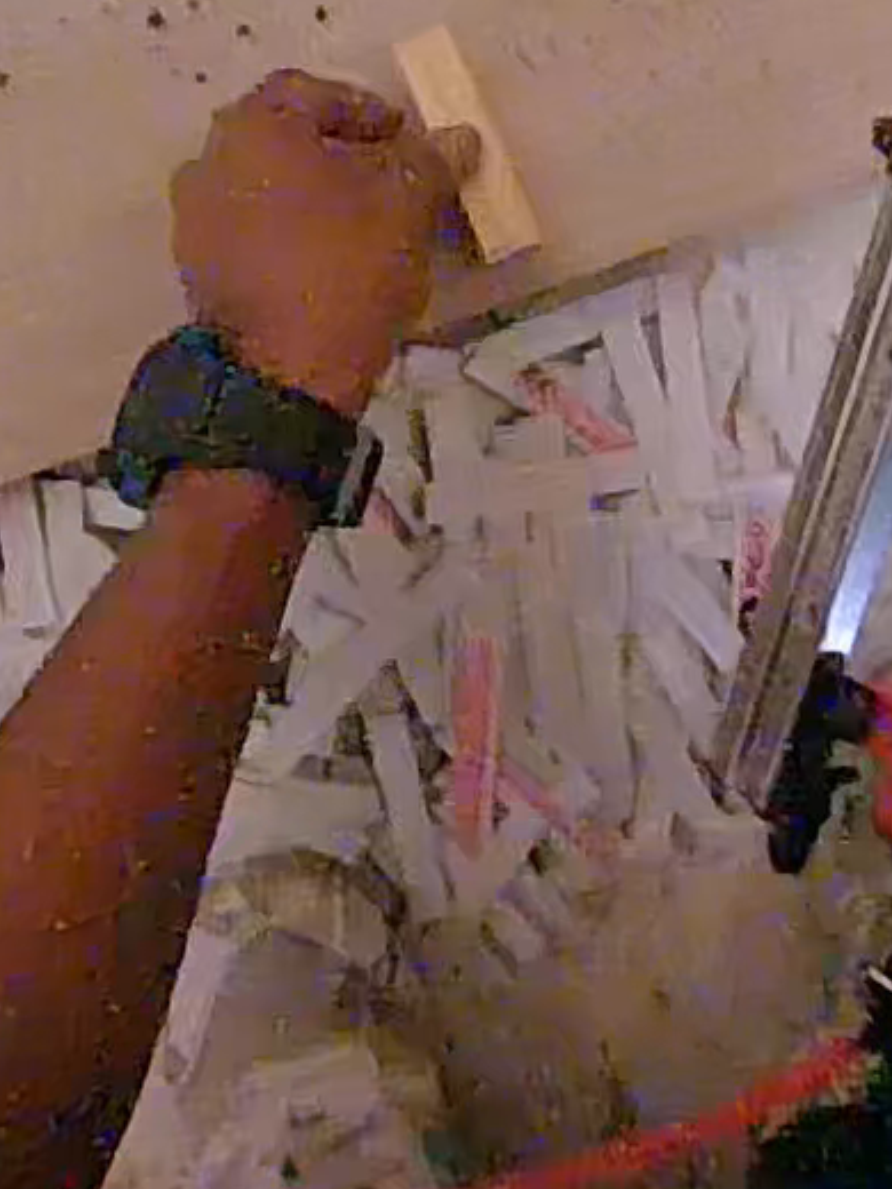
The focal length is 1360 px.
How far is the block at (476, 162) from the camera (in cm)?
44.1
